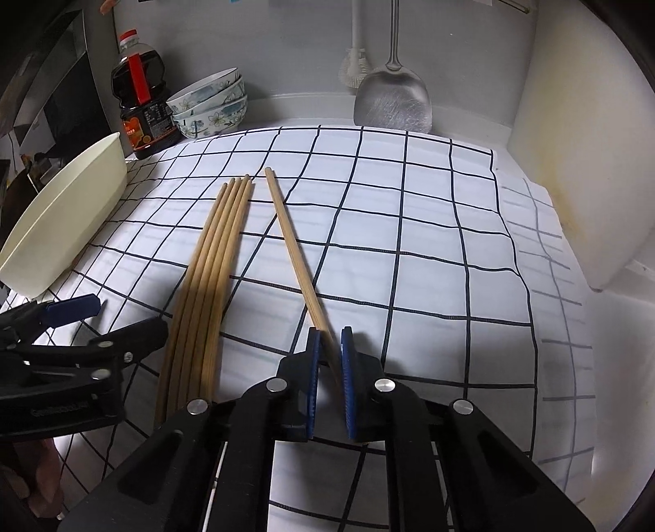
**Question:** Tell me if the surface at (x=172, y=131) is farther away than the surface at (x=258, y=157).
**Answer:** Yep.

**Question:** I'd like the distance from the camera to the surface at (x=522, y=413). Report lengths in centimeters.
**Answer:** 9.1 cm.

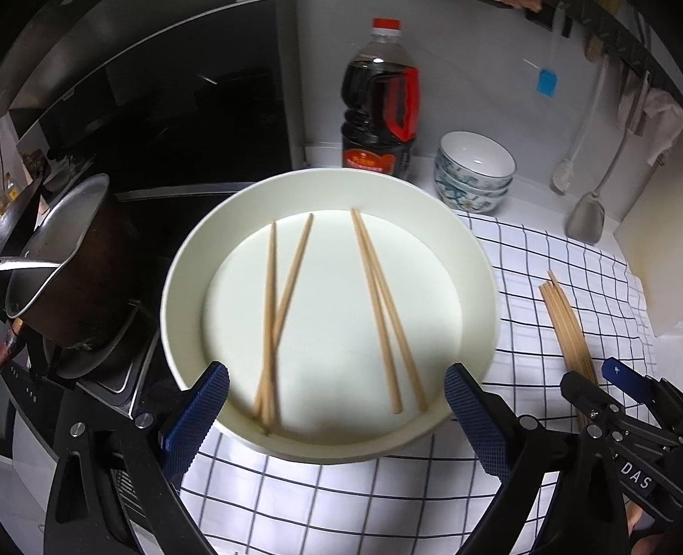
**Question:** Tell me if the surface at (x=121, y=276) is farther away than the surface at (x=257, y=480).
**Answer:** Yep.

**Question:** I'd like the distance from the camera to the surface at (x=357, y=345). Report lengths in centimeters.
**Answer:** 23.4 cm.

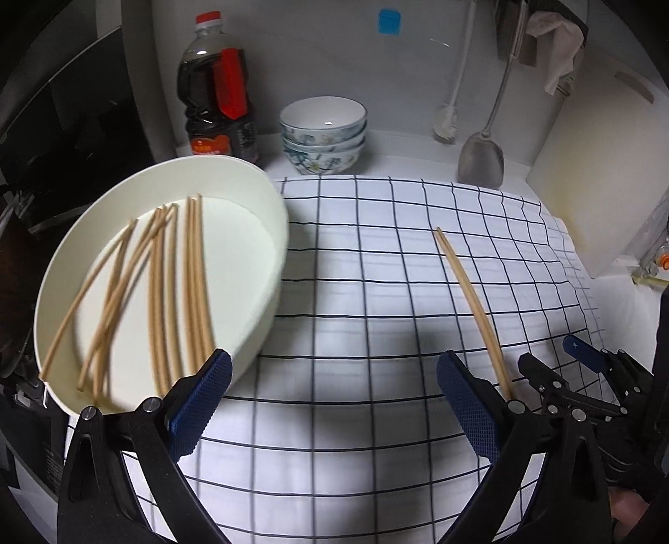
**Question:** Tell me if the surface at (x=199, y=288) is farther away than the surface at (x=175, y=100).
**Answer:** Nope.

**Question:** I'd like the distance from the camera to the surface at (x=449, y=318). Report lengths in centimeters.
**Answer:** 23.7 cm.

